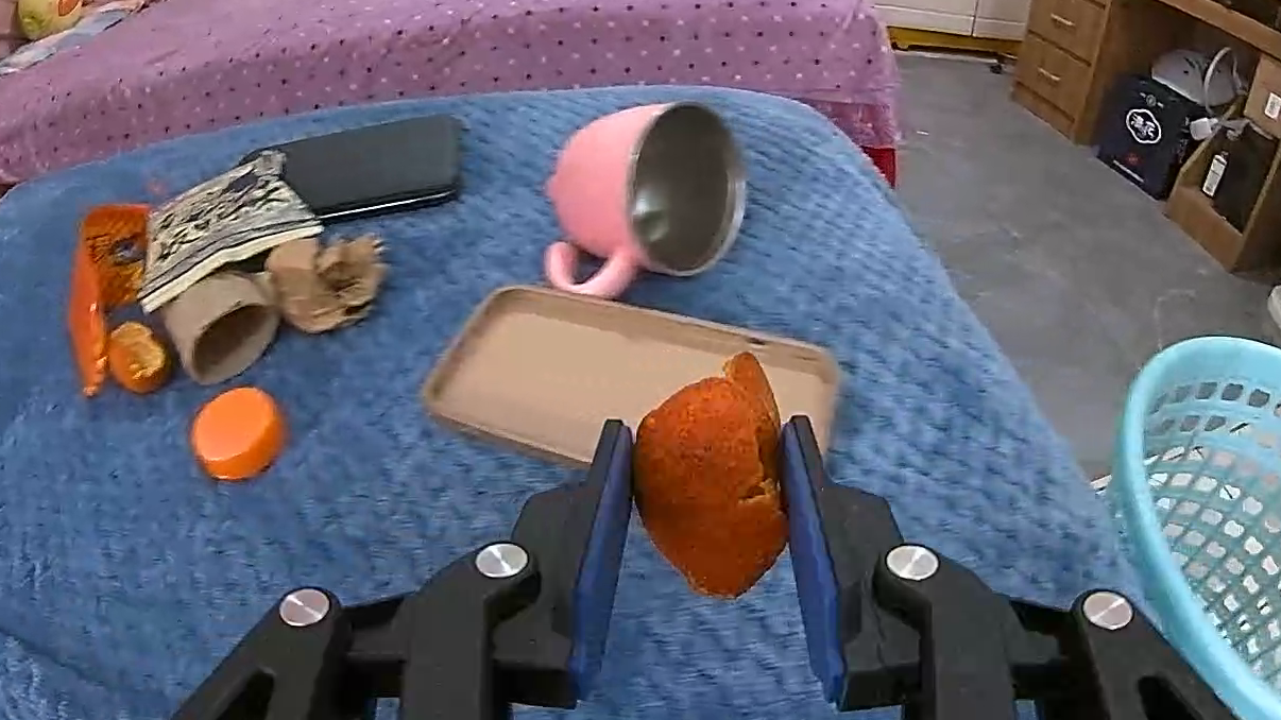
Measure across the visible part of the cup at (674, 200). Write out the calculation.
Physical size ≈ 9.4 cm
Endpoints: (550, 200), (745, 200)
Apparent size = 745 - 550 = 195 px
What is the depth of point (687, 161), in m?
0.320
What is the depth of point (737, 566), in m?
0.109
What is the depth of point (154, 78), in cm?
76.4
